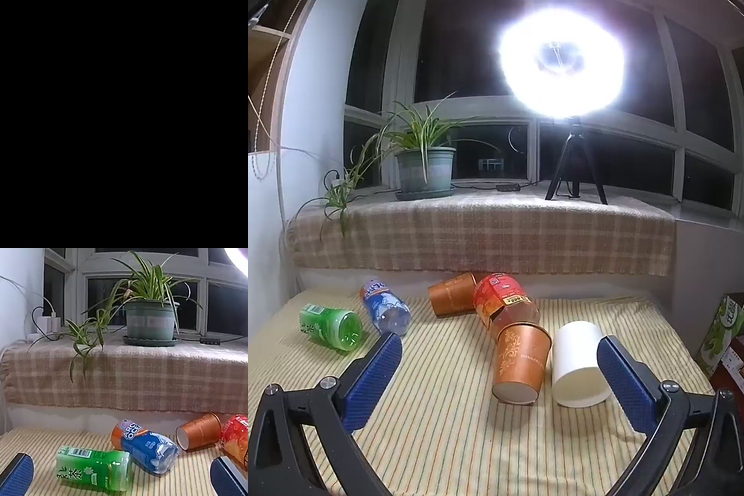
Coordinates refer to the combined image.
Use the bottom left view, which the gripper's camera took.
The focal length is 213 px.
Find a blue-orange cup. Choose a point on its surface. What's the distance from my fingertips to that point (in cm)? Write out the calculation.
Where the fingertips would meet: pixel (119, 451), depth ≈ 13.1 cm
Blue-orange cup: pixel (145, 446), depth ≈ 36.1 cm
Ahead = object depth − fingertip depth = 36.1 − 13.1 = 23.0 cm
Right of the fingertips ≈ 4.6 cm
Down from the fingertips ≈ 5.1 cm
Distance = √(ahead² + right² + down²) = √(23.0² + 4.6² + 5.1²) = 24.0 cm
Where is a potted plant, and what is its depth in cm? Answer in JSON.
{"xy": [150, 319], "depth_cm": 50.0}
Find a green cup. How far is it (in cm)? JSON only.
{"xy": [95, 470], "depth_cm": 30.9}
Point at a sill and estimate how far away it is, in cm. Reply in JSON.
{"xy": [164, 382], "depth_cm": 45.1}
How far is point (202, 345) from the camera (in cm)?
58.8
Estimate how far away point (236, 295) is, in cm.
101.7
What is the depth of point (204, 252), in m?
0.93
